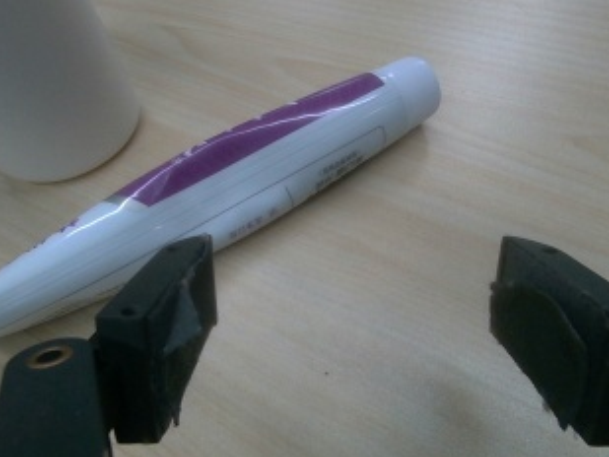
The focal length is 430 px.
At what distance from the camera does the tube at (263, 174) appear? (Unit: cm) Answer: About 15.1 centimeters.
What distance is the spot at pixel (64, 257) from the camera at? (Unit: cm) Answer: 13.8 centimeters or so.
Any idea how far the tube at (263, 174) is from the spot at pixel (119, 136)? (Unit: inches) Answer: That's roughly 3.4 inches.
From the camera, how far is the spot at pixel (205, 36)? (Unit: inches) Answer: Maybe 9.7 inches.
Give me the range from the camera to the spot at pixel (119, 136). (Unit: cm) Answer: The spot at pixel (119, 136) sits about 19.5 centimeters away.
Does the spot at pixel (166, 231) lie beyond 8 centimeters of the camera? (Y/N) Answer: Y
